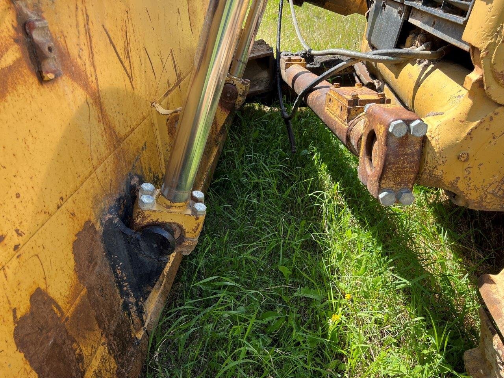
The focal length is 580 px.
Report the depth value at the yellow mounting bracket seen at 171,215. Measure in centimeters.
Estimated at 176.8 centimeters.
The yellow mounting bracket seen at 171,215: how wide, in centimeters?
That'd be about 19.6 centimeters.
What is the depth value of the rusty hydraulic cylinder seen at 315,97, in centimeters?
Estimated at 275.5 centimeters.
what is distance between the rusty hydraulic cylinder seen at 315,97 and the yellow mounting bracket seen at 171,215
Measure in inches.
My estimate is 48.9 inches.
